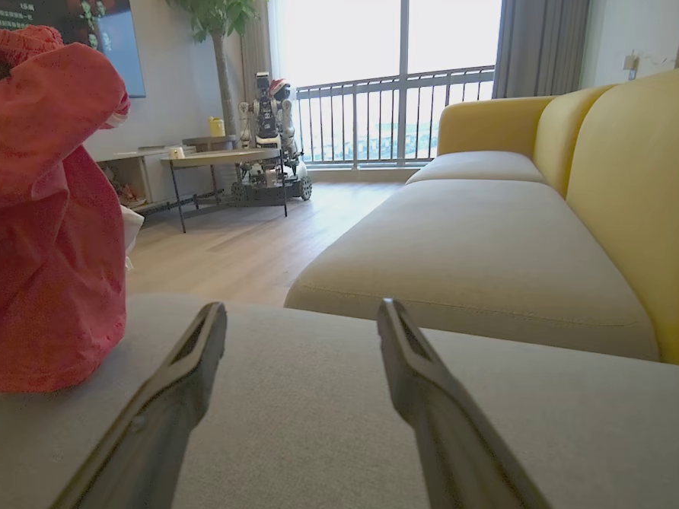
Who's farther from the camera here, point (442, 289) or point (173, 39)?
That would be point (173, 39).
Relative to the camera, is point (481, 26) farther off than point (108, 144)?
yes
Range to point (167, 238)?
Approximately 2.24 m.
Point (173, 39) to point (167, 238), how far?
Best guess: 1.72 m.
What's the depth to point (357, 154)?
Approximately 3.74 m.
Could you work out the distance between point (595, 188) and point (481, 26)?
Straight line: 2.68 m.
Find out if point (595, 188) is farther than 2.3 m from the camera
no
